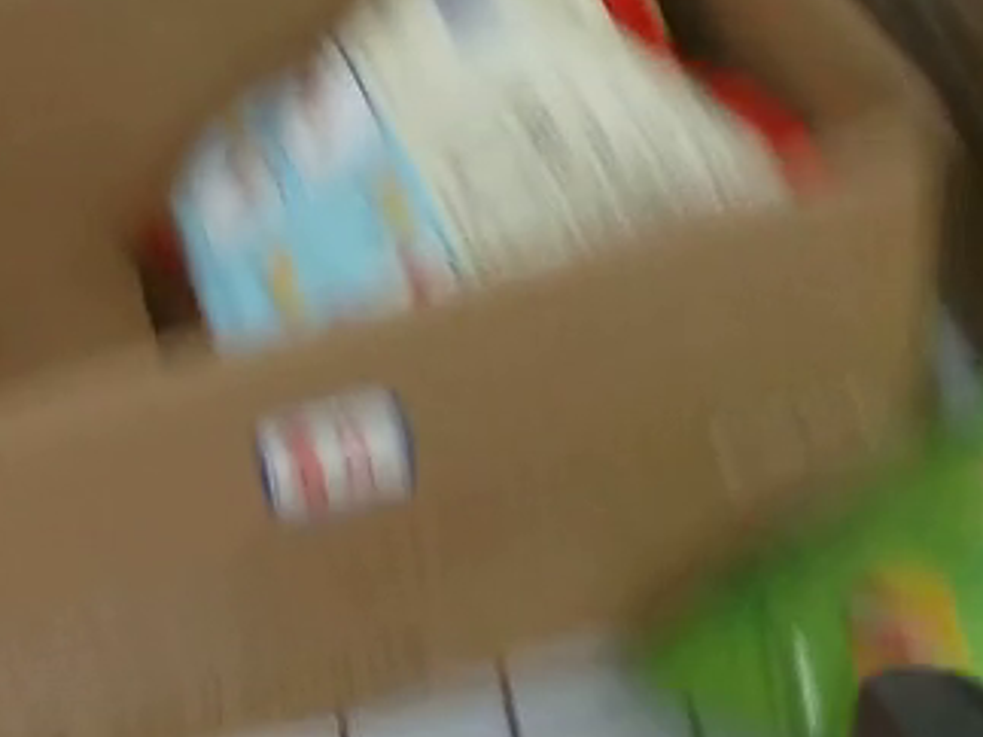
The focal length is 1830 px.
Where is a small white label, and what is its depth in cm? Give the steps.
Position in the image: (339, 449)
Opposite edges: (264, 472), (409, 438)
Span in the image = √((409 − 264)² + (472 − 438)²) = 149 px
Actual span ≈ 3.8 cm
Distance from the camera = focal length × actual span ÷ span in the image = 1830 × 3.8 ÷ 149 = 46.7 cm
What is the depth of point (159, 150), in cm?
64.9
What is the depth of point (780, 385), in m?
0.489
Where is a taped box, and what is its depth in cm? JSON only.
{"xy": [68, 540], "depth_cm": 46.7}
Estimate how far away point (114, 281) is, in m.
0.681
